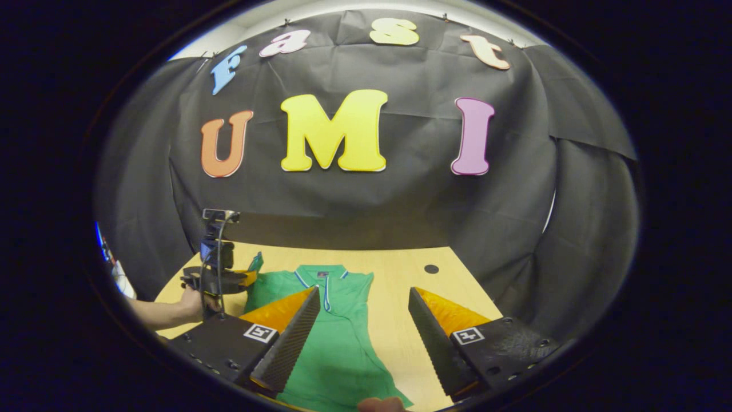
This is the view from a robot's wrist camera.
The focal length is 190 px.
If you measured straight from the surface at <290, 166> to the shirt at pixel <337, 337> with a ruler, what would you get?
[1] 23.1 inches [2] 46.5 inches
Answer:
1
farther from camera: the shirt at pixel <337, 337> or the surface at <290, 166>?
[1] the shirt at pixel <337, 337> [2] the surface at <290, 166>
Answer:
2
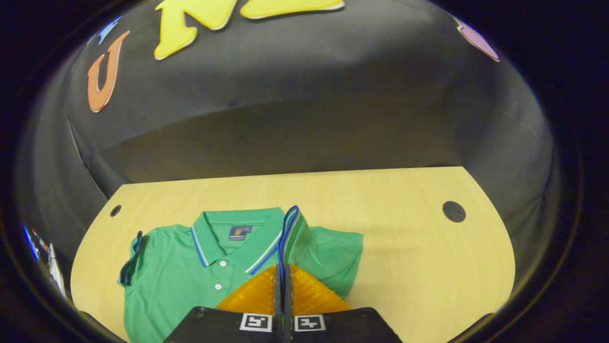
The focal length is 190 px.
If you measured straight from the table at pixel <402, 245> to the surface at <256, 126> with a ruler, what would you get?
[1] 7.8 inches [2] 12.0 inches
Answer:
2
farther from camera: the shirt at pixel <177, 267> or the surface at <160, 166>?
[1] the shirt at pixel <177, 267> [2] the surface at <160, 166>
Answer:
2
